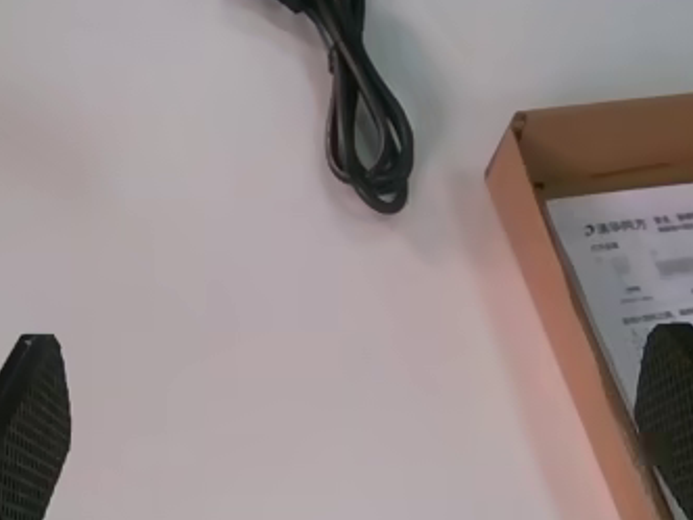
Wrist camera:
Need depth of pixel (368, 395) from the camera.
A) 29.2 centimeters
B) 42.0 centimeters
B

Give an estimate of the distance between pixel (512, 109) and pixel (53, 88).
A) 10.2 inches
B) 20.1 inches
A

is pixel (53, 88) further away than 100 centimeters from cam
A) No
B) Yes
A

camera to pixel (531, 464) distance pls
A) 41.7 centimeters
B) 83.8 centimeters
A

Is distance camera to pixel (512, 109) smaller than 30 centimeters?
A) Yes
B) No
B

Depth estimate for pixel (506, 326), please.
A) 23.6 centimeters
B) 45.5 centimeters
B

